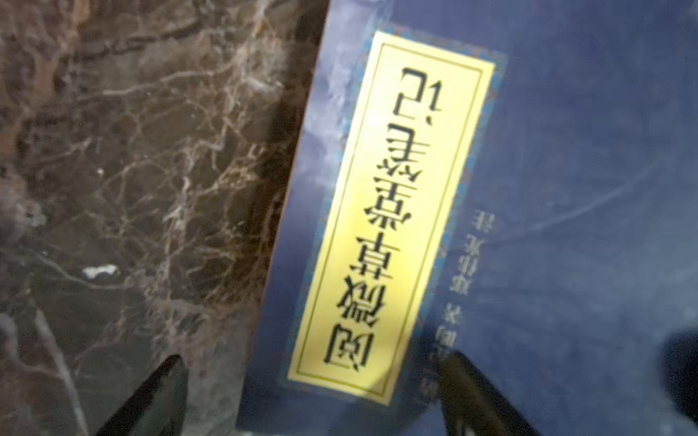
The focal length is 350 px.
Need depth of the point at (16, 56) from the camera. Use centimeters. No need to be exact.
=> 8 cm
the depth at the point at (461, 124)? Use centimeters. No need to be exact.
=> 8 cm
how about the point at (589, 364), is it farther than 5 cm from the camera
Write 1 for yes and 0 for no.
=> 1
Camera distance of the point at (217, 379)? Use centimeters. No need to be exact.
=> 12 cm
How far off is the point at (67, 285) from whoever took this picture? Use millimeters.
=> 101 mm
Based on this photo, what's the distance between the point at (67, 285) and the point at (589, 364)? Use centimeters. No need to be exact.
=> 14 cm
